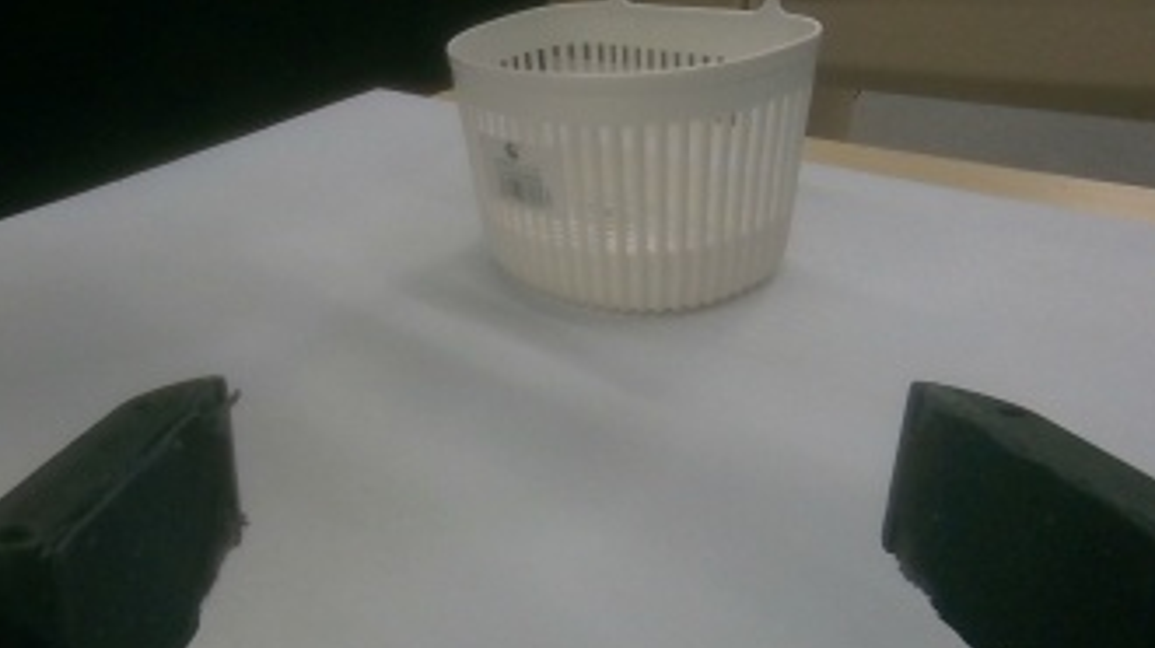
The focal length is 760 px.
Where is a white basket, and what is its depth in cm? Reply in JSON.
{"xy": [631, 103], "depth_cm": 27.3}
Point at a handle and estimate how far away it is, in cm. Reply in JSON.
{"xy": [621, 1], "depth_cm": 37.2}
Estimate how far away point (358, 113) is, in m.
0.602
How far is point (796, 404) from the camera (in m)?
0.267
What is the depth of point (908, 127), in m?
1.445
